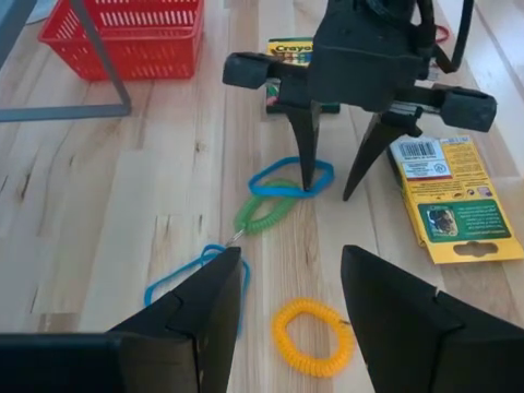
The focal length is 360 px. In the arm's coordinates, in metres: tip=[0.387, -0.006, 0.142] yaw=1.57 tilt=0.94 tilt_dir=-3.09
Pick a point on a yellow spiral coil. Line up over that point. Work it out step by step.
Yellow spiral coil: pixel (320, 367)
Where the gripper would land: (295, 354)
Error right in the image: about 0.015 m
Error up in the image: about -0.008 m
Image right, in the arm's axes = (cos(yaw), sin(yaw)) = (cos(1.57), sin(1.57)) = (0.001, 1.000)
Image up, in the arm's axes = (-sin(yaw), cos(yaw)) = (-1.000, 0.001)
Move = error right * image right + error up * image up = 0.015 * (0.001, 1.000) + (-0.008) * (-1.000, 0.001) = (0.008, 0.015) m
Goal = tip + move = (0.387, -0.006) + (0.008, 0.015) = (0.395, 0.009) m
Distance to move = sqrt(0.008^2 + 0.015^2) = 0.017 m
Lined up to begin with (within 0.02 m)? 0.017 < 0.02, so yes
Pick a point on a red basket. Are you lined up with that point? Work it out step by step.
Red basket: pixel (163, 45)
Where the gripper would land: (295, 354)
Error right in the image: about -0.112 m
Error up in the image: about 0.260 m
Image right, in the arm's axes = (cos(yaw), sin(yaw)) = (cos(1.57), sin(1.57)) = (0.001, 1.000)
Image up, in the arm's axes = (-sin(yaw), cos(yaw)) = (-1.000, 0.001)
Move = error right * image right + error up * image up = -0.112 * (0.001, 1.000) + 0.260 * (-1.000, 0.001) = (-0.260, -0.112) m
Goal = tip + move = (0.387, -0.006) + (-0.260, -0.112) = (0.127, -0.118) m
Distance to move = sqrt((-0.260)^2 + (-0.112)^2) = 0.283 m
Lined up (within 0.02 m)? 0.283 >= 0.02, so no
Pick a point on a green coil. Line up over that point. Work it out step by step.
Green coil: pixel (252, 225)
Where the gripper would land: (295, 354)
Error right in the image: about -0.030 m
Error up in the image: about 0.096 m
Image right, in the arm's axes = (cos(yaw), sin(yaw)) = (cos(1.57), sin(1.57)) = (0.001, 1.000)
Image up, in the arm's axes = (-sin(yaw), cos(yaw)) = (-1.000, 0.001)
Move = error right * image right + error up * image up = -0.030 * (0.001, 1.000) + 0.096 * (-1.000, 0.001) = (-0.096, -0.030) m
Goal = tip + move = (0.387, -0.006) + (-0.096, -0.030) = (0.291, -0.036) m
Distance to move = sqrt((-0.096)^2 + (-0.030)^2) = 0.101 m
Lined up to begin with (within 0.02 m)? 0.101 >= 0.02, so no
